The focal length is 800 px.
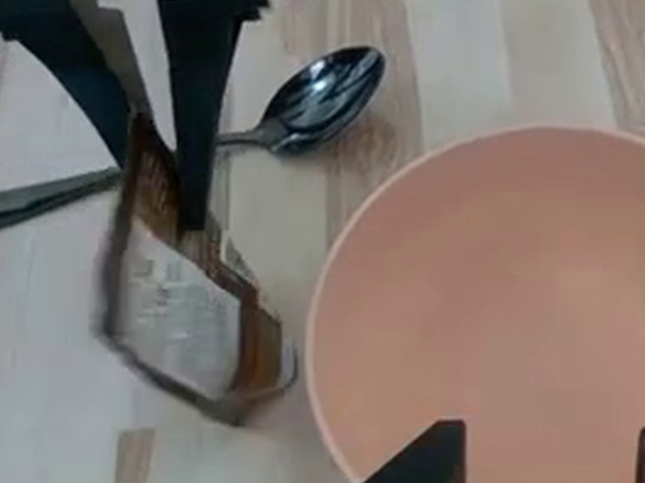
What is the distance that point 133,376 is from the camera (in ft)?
1.139

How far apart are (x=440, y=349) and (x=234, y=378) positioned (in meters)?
0.075

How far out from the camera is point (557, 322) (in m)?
0.293

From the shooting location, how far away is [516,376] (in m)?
0.291

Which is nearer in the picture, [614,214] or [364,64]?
[614,214]

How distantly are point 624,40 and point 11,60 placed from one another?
0.310m

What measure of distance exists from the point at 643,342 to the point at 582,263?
0.123 ft

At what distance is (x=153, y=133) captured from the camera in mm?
265

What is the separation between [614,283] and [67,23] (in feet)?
0.638

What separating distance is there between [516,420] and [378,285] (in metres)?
0.072

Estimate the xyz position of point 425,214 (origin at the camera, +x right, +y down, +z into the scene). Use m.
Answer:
(0.037, -0.009, 0.282)

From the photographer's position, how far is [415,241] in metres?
0.285

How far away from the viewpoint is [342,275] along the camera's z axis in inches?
10.46

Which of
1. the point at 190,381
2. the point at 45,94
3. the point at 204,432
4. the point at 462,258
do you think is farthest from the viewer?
the point at 45,94

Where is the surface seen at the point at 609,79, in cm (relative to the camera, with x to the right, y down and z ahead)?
(13.3, -7.6, 36.0)

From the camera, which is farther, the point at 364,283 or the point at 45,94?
the point at 45,94

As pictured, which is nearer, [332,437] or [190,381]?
[332,437]

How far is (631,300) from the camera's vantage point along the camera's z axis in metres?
0.279

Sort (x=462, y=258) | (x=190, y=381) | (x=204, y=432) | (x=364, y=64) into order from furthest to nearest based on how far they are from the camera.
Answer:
(x=364, y=64)
(x=204, y=432)
(x=462, y=258)
(x=190, y=381)

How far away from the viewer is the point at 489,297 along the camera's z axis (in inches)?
11.82

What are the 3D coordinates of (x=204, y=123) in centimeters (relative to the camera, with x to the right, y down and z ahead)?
(-3.4, -3.5, 26.0)

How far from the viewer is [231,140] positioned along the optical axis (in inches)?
15.42

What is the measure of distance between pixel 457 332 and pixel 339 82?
0.129 metres
